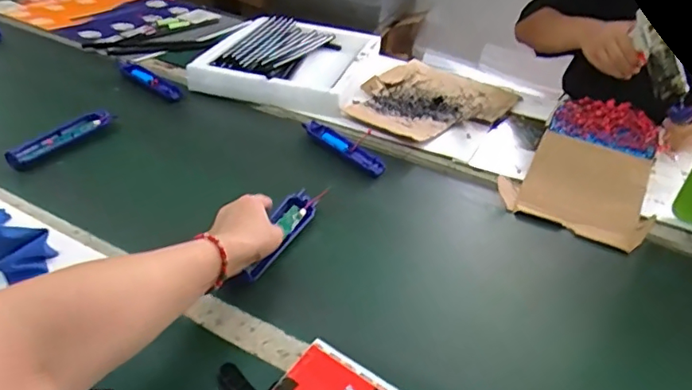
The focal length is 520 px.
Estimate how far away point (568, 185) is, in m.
0.756
